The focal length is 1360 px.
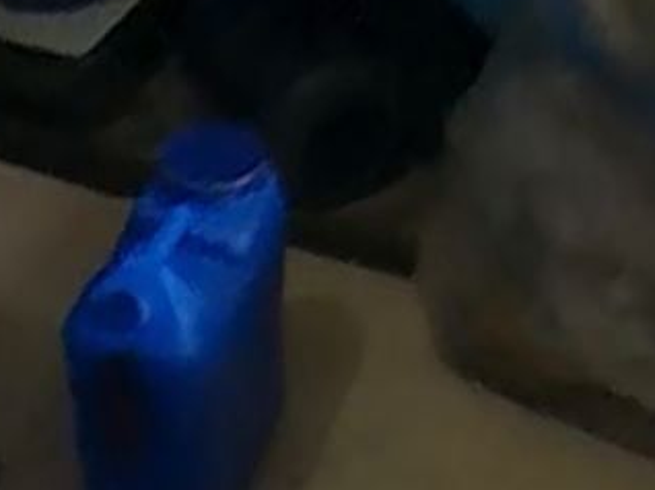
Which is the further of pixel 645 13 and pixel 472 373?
pixel 472 373

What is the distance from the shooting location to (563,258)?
1.54 metres

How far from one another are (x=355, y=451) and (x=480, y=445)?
0.15m

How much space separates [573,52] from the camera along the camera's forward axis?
4.680 ft

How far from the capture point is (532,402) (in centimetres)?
169.2

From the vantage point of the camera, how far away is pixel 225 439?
4.812 feet

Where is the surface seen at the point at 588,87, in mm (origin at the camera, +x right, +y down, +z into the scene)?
(265, -160, 1427)

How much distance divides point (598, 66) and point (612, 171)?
10.9 centimetres

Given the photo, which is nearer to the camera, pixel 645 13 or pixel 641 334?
pixel 645 13

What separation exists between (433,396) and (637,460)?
0.26m

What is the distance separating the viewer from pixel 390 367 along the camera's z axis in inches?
66.27

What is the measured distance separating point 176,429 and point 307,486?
198 mm

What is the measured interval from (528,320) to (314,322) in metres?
0.26

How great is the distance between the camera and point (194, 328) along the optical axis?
1356 millimetres

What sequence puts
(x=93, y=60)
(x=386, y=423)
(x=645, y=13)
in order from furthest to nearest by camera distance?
(x=93, y=60), (x=386, y=423), (x=645, y=13)

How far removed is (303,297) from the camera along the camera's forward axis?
66.42 inches

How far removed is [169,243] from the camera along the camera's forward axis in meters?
1.33

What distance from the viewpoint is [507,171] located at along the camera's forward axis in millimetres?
1566

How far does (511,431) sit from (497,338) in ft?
0.37

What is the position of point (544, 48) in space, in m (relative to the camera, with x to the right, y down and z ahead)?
(0.227, -0.206, 1.465)

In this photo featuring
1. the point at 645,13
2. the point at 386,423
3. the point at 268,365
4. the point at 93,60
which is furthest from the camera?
the point at 93,60

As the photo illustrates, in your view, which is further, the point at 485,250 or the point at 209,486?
the point at 485,250

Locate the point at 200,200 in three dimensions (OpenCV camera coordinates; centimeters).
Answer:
(-12.6, -4.4, 135.1)
